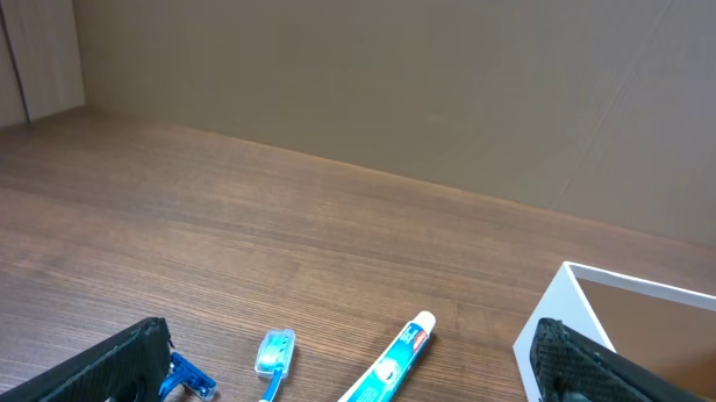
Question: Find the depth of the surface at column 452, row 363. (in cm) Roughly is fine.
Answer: 31 centimetres

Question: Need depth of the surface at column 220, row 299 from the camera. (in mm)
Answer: 323 millimetres

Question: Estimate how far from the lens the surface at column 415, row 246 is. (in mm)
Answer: 452 millimetres

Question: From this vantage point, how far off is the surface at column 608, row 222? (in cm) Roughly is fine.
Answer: 62 centimetres

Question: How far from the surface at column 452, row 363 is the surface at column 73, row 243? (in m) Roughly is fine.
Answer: 0.36 metres

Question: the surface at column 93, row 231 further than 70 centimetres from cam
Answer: no

